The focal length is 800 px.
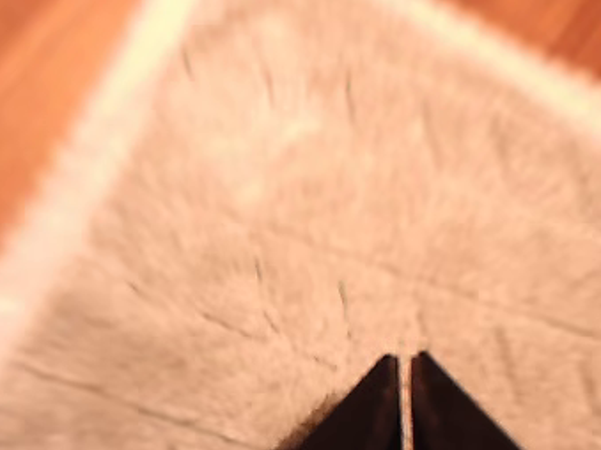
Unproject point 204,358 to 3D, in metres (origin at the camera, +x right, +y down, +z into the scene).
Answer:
(-0.019, 0.027, 0.162)

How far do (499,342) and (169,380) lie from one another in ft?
0.22

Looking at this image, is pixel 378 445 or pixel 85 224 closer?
pixel 378 445

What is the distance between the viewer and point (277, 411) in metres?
0.16

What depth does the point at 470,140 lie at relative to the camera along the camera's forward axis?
17.1 cm

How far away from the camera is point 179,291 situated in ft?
0.54

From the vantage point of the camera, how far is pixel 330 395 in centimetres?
16.3

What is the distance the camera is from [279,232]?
0.552ft

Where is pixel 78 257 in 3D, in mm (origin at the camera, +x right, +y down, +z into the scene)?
(-43, 6, 164)

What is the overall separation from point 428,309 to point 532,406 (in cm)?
2.9

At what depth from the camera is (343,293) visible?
0.16 m

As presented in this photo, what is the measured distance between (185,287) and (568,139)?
0.09m

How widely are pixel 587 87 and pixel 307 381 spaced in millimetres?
97

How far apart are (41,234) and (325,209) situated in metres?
0.06

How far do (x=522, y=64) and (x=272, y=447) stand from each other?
103mm

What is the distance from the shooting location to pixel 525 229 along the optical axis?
0.552 ft

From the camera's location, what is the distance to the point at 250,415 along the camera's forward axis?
0.528 ft

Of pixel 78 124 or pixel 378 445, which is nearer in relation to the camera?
pixel 378 445

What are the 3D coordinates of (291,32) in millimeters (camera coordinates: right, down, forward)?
(-2, -43, 178)

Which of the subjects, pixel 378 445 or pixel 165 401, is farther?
pixel 165 401

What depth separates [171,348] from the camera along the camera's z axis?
162 millimetres
